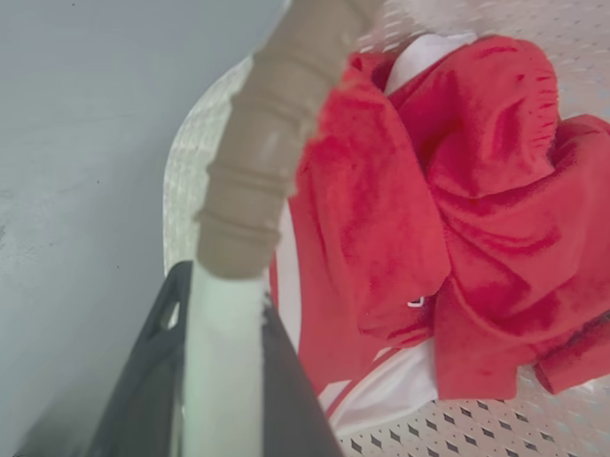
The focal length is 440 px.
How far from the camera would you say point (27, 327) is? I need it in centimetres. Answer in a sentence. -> The distance from the camera to point (27, 327) is 40.0 centimetres.
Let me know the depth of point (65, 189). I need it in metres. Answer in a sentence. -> Point (65, 189) has a depth from the camera of 0.403 metres.
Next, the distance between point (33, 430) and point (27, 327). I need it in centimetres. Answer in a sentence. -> Point (27, 327) lies at a distance from point (33, 430) of about 11.5 centimetres.
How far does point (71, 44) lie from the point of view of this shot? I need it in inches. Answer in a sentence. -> In this image, the depth of point (71, 44) is roughly 15.6 inches.
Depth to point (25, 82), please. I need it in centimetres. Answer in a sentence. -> Point (25, 82) is at a depth of 38.1 centimetres.
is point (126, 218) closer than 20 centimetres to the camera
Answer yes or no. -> No.
